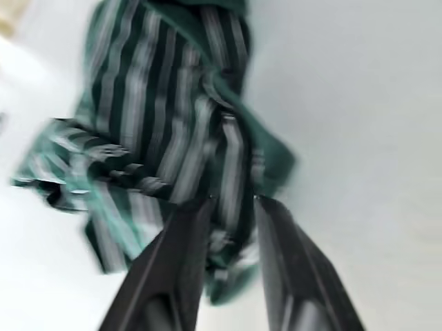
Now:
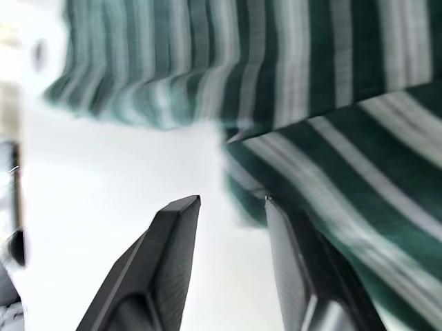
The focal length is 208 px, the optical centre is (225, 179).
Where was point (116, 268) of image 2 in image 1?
on the gripper
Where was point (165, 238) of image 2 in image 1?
on the gripper
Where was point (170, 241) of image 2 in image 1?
on the gripper
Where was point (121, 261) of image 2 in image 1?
on the gripper
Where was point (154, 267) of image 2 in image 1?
on the gripper
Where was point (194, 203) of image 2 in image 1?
on the gripper
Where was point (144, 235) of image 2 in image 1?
on the gripper
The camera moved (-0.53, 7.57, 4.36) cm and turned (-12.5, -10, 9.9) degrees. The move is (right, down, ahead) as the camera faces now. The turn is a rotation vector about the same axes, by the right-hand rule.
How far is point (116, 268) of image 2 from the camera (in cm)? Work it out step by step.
Match in image 1: it moves with the camera, so can't triangulate
Estimated depth: about 5.9 cm
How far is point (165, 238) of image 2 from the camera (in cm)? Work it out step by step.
Match in image 1: it moves with the camera, so can't triangulate
Estimated depth: about 6.3 cm
